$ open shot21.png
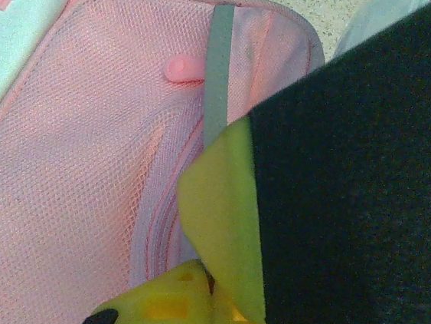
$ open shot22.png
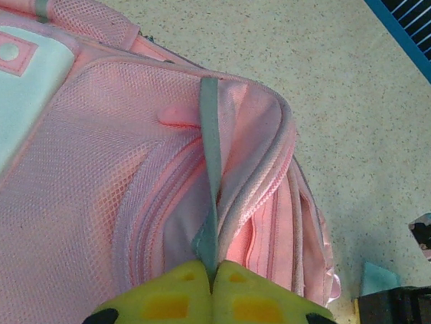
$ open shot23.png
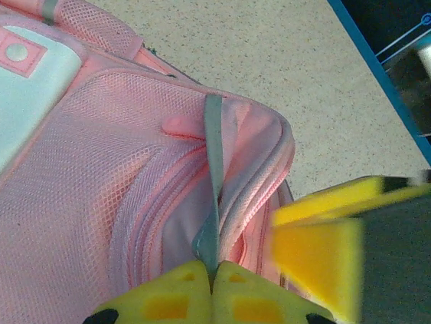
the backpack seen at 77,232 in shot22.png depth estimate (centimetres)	13.9
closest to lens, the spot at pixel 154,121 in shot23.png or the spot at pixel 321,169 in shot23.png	spot at pixel 154,121 in shot23.png
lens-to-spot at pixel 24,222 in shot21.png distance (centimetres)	13.2
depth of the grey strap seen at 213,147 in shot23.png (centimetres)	11.9
